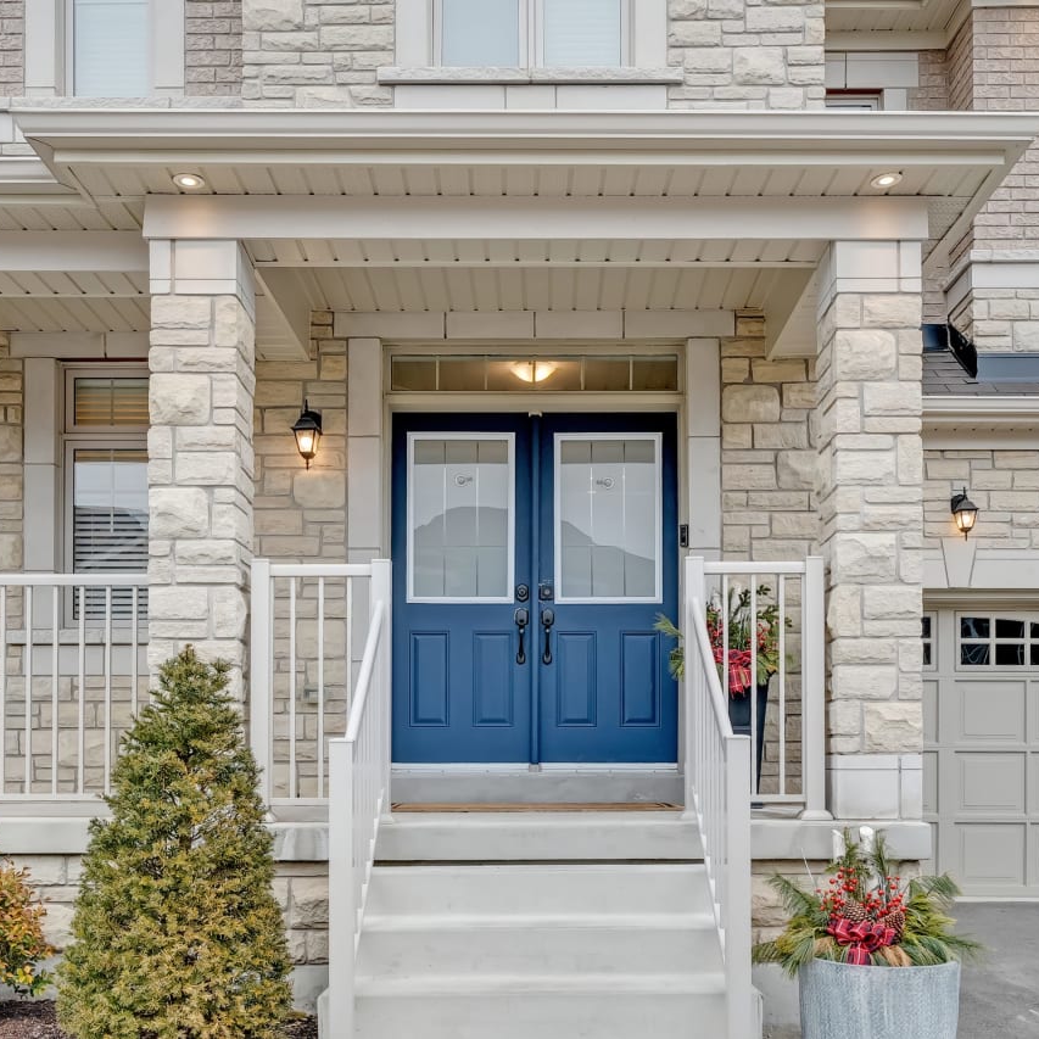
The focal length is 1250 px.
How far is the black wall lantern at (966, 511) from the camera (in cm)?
693.8
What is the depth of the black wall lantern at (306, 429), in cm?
602.3
